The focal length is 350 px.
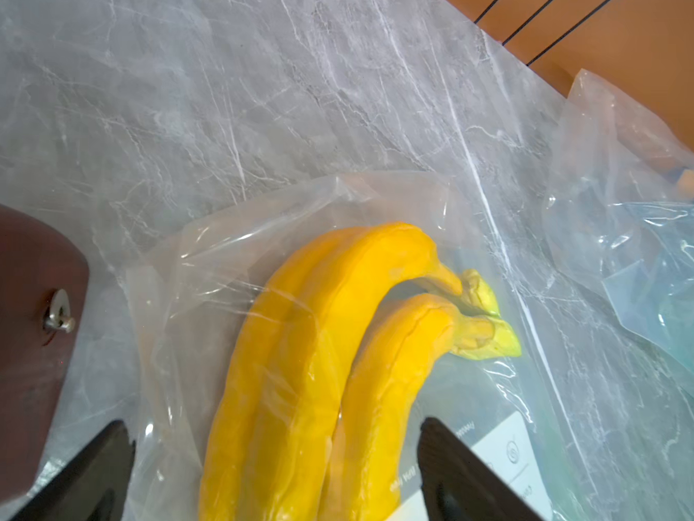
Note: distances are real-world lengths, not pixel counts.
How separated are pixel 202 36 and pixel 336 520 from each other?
0.270 metres

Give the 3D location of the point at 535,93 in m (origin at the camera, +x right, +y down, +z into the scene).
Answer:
(0.182, -0.157, 0.383)

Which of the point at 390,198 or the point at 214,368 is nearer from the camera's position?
the point at 214,368

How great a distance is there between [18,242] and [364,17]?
30.5 cm

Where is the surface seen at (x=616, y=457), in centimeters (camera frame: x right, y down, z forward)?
(18.7, 13.1, 30.2)

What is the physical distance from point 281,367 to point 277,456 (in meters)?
0.029

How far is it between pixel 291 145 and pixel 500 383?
211 millimetres

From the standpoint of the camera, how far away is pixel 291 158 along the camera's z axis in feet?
0.764

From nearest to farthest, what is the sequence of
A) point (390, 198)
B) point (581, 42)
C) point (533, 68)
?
point (390, 198) → point (581, 42) → point (533, 68)

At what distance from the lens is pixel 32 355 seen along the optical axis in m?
0.111

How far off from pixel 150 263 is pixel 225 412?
0.087m

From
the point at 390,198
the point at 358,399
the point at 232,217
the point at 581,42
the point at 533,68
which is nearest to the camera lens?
the point at 358,399

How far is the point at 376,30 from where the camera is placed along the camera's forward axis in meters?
0.303

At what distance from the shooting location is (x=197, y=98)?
0.687 feet

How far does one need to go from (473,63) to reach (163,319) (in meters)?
0.345

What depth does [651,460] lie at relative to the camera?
1.042 ft

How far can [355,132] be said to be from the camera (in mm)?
264

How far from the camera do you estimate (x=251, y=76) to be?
0.765 feet

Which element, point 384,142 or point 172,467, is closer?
point 172,467

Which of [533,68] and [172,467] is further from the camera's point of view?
[533,68]

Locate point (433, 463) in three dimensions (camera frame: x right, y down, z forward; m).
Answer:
(0.021, 0.048, 0.098)

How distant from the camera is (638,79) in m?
0.402

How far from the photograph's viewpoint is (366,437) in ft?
0.458
